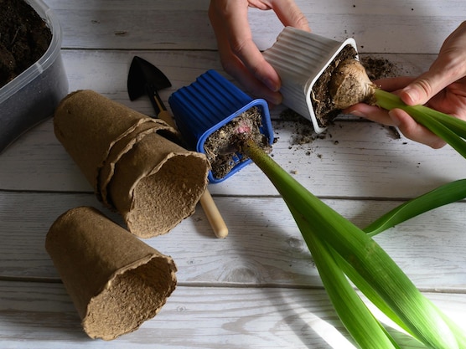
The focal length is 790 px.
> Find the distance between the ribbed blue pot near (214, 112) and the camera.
~69.9 centimetres
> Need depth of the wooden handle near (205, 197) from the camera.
~70.2 centimetres
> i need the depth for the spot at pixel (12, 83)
~70.3 centimetres
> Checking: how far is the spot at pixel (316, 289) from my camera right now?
~67.2 centimetres
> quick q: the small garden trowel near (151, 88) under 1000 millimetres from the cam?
Yes
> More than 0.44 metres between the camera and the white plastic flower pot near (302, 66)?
Yes
